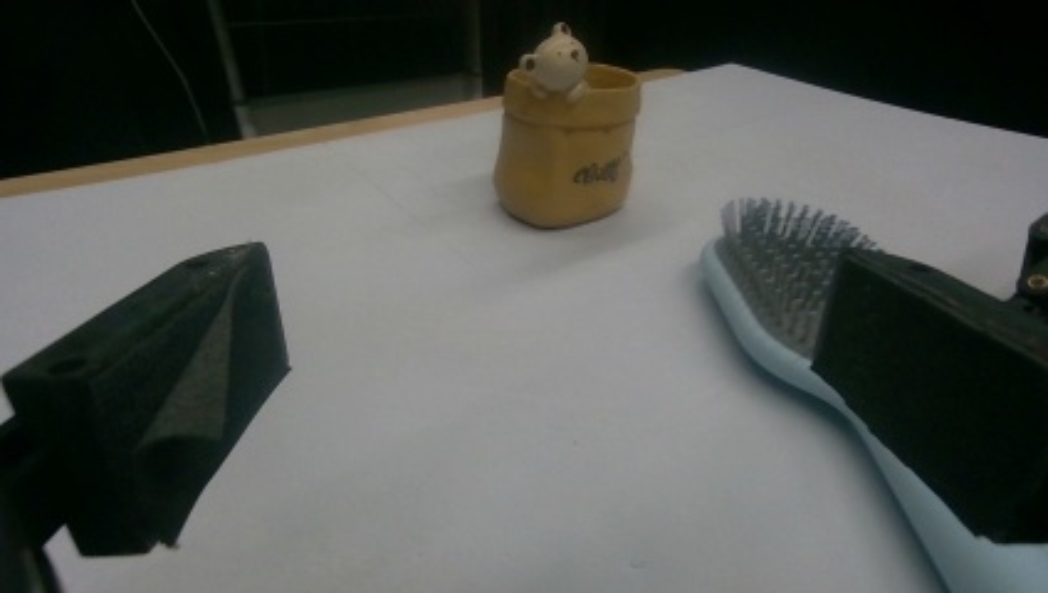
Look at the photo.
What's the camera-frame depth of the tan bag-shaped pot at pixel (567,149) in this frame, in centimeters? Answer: Approximately 28.9 centimeters.
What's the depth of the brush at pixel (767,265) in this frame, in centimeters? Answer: Approximately 23.9 centimeters.
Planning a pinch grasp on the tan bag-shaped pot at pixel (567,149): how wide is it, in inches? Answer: Approximately 2.9 inches.
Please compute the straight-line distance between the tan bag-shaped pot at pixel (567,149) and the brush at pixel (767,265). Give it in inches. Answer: Approximately 4.7 inches.
